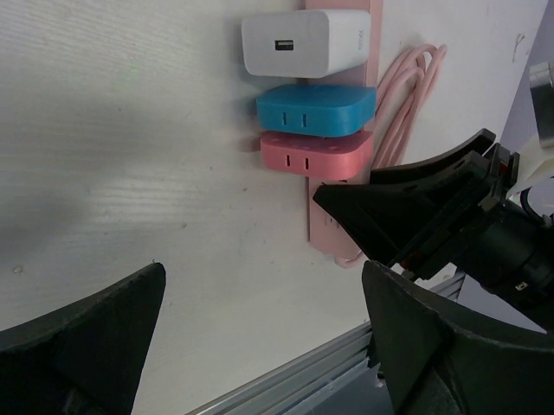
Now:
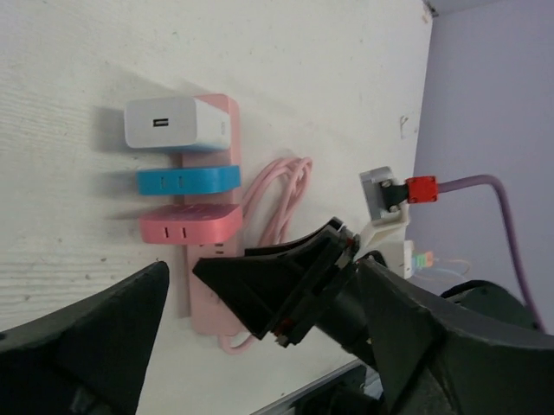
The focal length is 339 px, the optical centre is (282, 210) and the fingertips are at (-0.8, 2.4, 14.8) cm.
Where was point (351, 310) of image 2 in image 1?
[502, 248]
